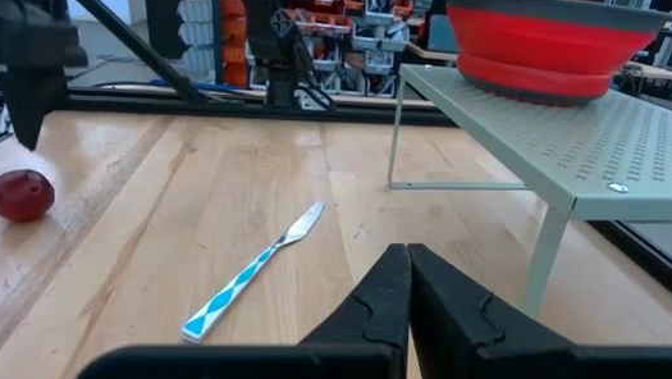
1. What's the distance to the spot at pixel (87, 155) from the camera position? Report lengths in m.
About 0.545m
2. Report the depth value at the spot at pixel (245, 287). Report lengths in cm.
About 33.9cm
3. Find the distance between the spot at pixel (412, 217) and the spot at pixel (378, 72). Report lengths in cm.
About 207.7cm
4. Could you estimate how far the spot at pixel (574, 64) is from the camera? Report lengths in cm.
About 31.4cm
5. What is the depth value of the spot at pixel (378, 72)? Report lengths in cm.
About 240.3cm
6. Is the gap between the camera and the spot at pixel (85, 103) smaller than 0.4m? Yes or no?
No
